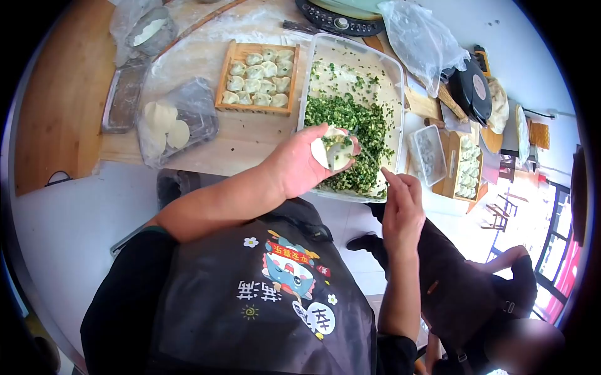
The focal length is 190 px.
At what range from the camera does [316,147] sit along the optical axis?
1.005 feet

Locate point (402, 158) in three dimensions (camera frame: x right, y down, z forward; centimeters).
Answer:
(31.7, -10.9, 48.4)

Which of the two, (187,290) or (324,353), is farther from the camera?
(187,290)

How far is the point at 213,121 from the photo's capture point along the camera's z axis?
0.43m

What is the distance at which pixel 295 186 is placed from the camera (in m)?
0.27

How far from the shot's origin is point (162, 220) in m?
0.25

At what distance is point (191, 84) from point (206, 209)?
1.156 ft

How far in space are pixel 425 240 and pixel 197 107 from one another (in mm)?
978

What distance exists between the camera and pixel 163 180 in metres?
0.94

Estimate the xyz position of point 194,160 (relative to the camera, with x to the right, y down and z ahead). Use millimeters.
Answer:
(-256, -95, 449)

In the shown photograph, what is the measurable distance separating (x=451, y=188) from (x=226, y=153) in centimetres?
64.7

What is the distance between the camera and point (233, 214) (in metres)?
0.26

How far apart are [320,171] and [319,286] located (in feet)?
0.57

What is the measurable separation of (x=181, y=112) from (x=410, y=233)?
578 millimetres

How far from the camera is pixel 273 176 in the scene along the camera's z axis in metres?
0.26

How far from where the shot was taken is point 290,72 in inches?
15.69

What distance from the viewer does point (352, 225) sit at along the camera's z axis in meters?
1.36

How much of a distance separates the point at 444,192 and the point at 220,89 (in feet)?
2.25

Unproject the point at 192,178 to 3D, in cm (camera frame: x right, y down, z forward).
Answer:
(-57.6, -10.2, 100.5)
